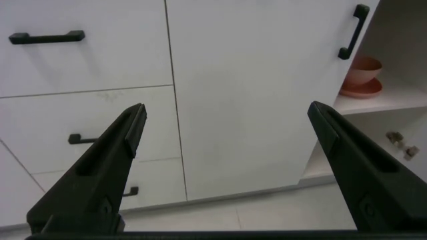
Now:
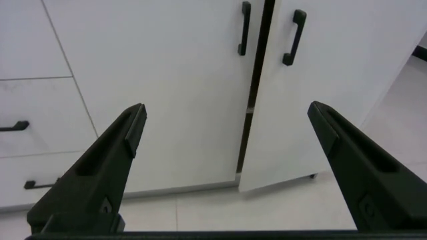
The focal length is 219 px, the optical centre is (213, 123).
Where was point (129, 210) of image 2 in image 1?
[191, 216]
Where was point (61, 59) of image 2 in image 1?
[168, 66]
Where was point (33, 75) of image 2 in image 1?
[135, 83]
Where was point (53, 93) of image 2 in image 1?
[149, 102]
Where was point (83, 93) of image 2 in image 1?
[179, 101]
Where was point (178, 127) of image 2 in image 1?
[261, 132]
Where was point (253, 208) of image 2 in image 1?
[313, 210]
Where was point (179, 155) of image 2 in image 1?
[253, 161]
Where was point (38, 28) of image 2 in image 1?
[154, 36]
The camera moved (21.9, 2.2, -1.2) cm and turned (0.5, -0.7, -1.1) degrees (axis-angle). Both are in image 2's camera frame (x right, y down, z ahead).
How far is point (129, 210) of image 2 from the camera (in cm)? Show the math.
In image 1: (191, 216)
Lens distortion: small
Corrected for the turn = (191, 216) rotated by (-0.5, 0.7, 1.1) degrees = (192, 218)
Parallax in x = 192 − 129 = 63 px
Pixels from centre = 192 − 213 = -21 px
Depth = (focal length × move right − pixels from centre × move ahead) ÷ parallax = (219 × 21.9 − (-21) × (-1.2)) ÷ 63 = (4796.1 − 25.2) ÷ 63 = 4770.9 ÷ 63 = 75.7 cm
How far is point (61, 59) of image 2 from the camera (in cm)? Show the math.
In image 1: (168, 66)
Lens distortion: small
Corrected for the turn = (168, 66) rotated by (-0.5, 0.7, 1.1) degrees = (172, 67)
Parallax in x = 172 − 61 = 111 px
Pixels from centre = 172 − 213 = -41 px
Depth = (focal length × move right − pixels from centre × move ahead) ÷ parallax = (219 × 21.9 − (-41) × (-1.2)) ÷ 111 = (4796.1 − 49.2) ÷ 111 = 4746.9 ÷ 111 = 42.8 cm
